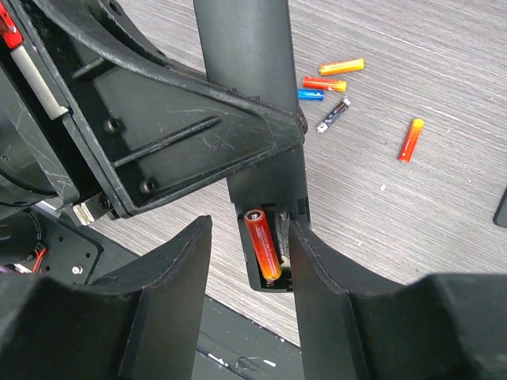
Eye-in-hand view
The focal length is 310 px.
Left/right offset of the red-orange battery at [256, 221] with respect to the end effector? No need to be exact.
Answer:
For the fingers to line up with the red-orange battery at [256, 221], the hand should shift 4 millimeters right.
